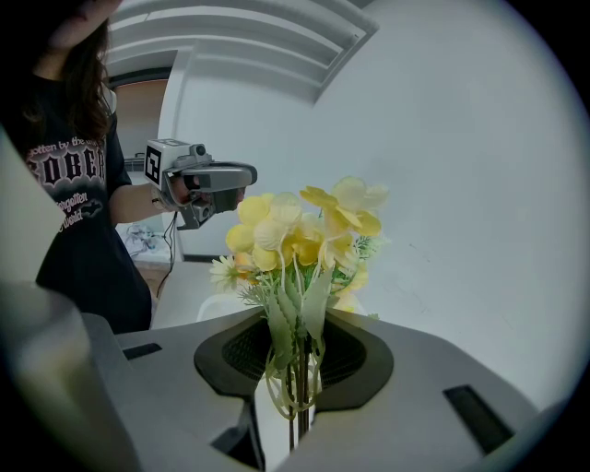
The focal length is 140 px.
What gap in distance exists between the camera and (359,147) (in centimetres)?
44.8

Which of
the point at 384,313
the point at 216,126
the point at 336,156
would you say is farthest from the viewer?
the point at 216,126

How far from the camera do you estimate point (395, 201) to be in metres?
0.329

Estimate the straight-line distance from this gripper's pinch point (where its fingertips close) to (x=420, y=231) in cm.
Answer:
34.6

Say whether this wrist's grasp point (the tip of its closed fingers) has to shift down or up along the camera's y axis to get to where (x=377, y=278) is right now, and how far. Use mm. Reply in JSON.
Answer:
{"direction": "down", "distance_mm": 70}

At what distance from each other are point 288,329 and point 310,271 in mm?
42

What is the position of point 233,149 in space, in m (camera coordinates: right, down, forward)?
(-0.420, -0.592, 0.820)

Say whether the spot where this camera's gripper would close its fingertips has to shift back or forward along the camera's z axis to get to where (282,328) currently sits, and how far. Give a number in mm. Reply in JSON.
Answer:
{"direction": "back", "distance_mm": 23}

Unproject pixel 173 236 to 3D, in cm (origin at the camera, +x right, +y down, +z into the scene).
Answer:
(-103.1, 0.0, 96.8)

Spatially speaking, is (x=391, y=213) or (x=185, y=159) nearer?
(x=185, y=159)

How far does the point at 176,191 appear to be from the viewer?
6.73 inches

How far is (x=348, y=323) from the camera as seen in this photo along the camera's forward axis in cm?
7.1

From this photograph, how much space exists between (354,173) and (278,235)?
506 mm

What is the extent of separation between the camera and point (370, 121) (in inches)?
15.32

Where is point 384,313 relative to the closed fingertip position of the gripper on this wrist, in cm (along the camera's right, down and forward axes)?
(25.4, 16.1, 21.1)

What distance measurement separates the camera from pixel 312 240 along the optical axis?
0.095 metres

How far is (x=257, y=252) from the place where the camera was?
0.310ft

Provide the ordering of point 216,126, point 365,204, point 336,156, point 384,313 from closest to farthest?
point 365,204, point 384,313, point 336,156, point 216,126

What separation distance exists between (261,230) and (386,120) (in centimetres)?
54.6

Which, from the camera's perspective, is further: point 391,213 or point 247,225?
point 391,213

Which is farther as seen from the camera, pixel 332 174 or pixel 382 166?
pixel 332 174

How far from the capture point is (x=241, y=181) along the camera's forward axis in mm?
173

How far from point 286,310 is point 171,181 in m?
0.236

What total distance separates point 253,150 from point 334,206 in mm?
1008

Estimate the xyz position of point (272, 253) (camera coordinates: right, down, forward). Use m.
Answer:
(-0.016, 0.012, 0.094)

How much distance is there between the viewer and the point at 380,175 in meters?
0.372

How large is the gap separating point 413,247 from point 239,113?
1.147 meters
